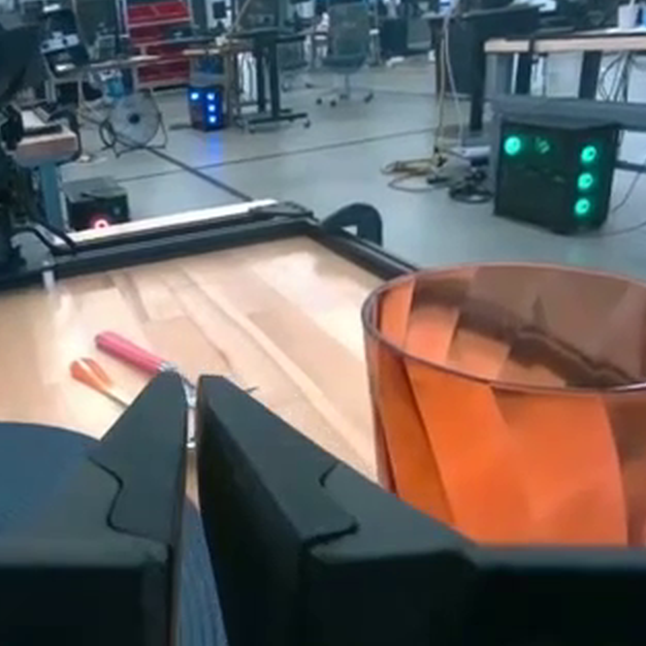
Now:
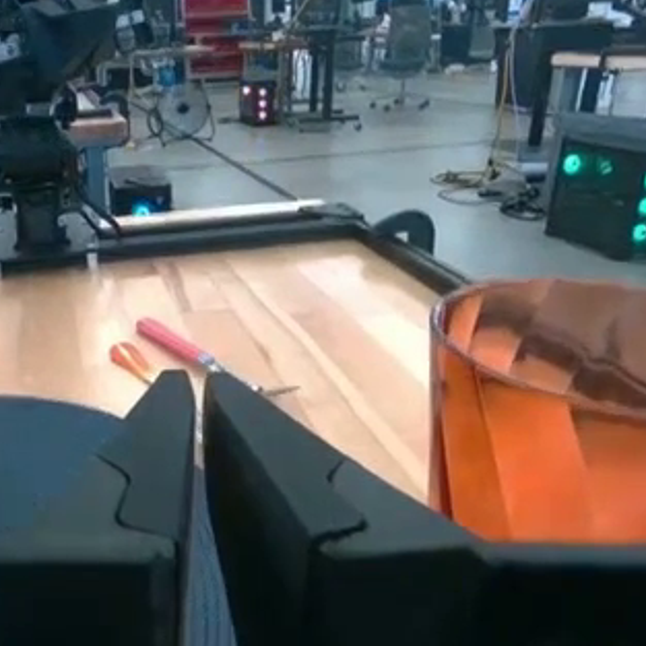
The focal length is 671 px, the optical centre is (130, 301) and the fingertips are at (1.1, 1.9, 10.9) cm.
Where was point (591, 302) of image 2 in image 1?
[515, 283]
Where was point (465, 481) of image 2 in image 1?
[407, 471]
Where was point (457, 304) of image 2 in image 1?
[387, 297]
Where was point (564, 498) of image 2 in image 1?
[500, 479]
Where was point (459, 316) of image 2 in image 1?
[390, 308]
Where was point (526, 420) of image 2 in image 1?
[457, 404]
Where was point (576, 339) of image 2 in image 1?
[506, 319]
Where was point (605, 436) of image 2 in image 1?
[531, 413]
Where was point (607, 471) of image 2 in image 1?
[536, 447]
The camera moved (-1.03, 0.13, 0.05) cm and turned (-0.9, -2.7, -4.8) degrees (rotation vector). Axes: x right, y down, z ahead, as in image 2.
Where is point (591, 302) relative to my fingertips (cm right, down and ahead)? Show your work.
In image 1: (515, 283)
Lens distortion: small
With the camera's turn undone = (515, 283) rotated by (0.9, 2.7, 4.8) degrees = (559, 306)
Parallax in x = 559 - 591 = -32 px
Pixels from centre = 559 - 130 = 429 px
Depth = (focal length * move right - pixels from centre * move ahead) / parallax = (671 * (-1.03) - 429 * 0.05) / (-32) = (-691.13 - 21.45) / (-32) = -712.58 / (-32) = 22.3 cm
Right of the camera: about 15.6 cm
Down from the camera: about 0.0 cm
Offset = (right, down, depth) - fingertips = (15.6, 0.0, 22.3) - (1.1, 1.9, 10.9) = (14.5, -1.9, 11.4) cm
Between the fingers? no
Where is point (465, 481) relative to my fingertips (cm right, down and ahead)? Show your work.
In image 1: (407, 471)
Lens distortion: small
With the camera's turn undone = (407, 471) rotated by (0.9, 2.7, 4.8) degrees = (428, 487)
Parallax in x = 428 - 465 = -37 px
Pixels from centre = 428 - 130 = 298 px
Depth = (focal length * move right - pixels from centre * move ahead) / parallax = (671 * (-1.03) - 298 * 0.05) / (-37) = (-691.13 - 14.9) / (-37) = -706.03 / (-37) = 19.1 cm
Right of the camera = (x - centre x) * depth / focal length = (465 - 130) * 19.1 / 671 = 9.5 cm
Down from the camera = (y - centre y) * depth / focal length = (481 - 301) * 19.1 / 671 = 5.1 cm
Offset = (right, down, depth) - fingertips = (9.5, 5.1, 19.1) - (1.1, 1.9, 10.9) = (8.4, 3.2, 8.2) cm
Between the fingers? no
